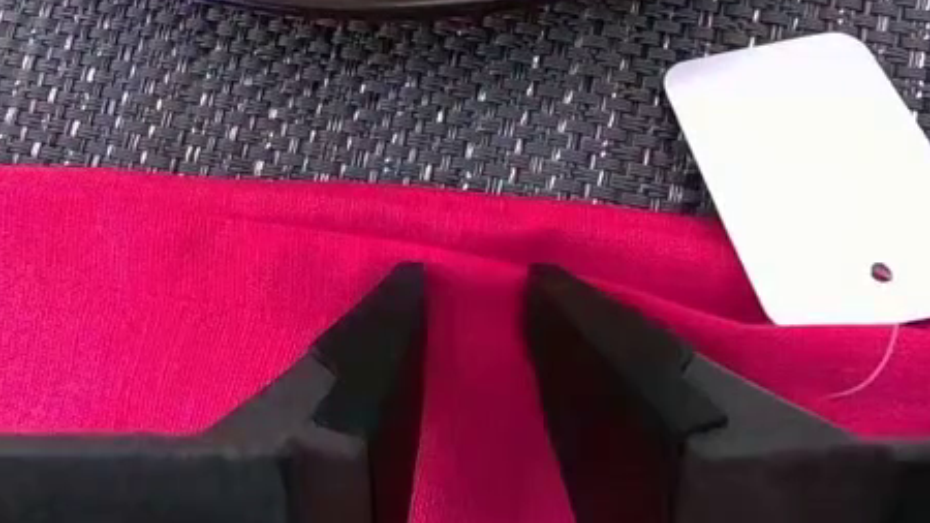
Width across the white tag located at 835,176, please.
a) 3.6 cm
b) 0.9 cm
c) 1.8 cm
a
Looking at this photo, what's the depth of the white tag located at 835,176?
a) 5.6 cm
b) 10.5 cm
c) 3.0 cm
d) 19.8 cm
b
